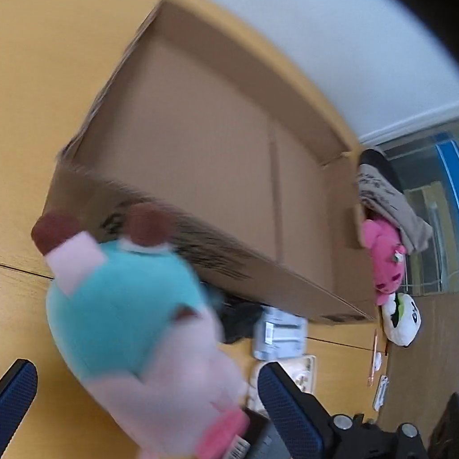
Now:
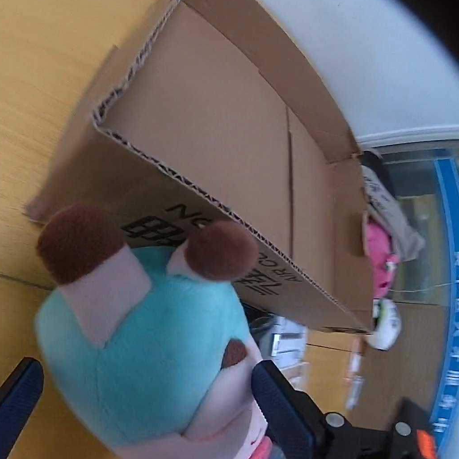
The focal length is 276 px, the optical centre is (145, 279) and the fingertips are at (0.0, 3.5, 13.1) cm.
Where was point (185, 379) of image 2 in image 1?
[132, 326]
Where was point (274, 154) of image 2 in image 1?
[253, 164]
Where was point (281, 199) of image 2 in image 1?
[261, 203]
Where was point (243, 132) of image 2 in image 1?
[219, 149]
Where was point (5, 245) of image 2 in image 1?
[26, 249]
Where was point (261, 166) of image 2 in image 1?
[238, 176]
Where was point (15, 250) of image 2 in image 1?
[34, 253]
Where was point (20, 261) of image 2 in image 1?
[38, 260]
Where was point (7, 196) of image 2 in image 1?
[26, 216]
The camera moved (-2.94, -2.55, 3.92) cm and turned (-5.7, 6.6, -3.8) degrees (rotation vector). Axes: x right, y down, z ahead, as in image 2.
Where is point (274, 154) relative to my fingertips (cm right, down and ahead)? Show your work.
In image 1: (253, 164)
Lens distortion: too large to triangulate
Estimated depth: about 24.1 cm
Right of the camera: about 13.3 cm
Down from the camera: about -12.9 cm
From the fingertips = (right, down, depth) - fingertips = (13.3, -12.9, 24.1) - (0.0, 3.5, 13.1) = (13.3, -16.4, 11.0) cm
Would closing now pinch that exact spot? no
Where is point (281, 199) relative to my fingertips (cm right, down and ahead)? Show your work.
In image 1: (261, 203)
Lens distortion: too large to triangulate
Estimated depth: about 24.5 cm
Right of the camera: about 13.6 cm
Down from the camera: about -8.1 cm
From the fingertips = (right, down, depth) - fingertips = (13.6, -8.1, 24.5) - (0.0, 3.5, 13.1) = (13.6, -11.6, 11.4) cm
Would closing now pinch that exact spot? no
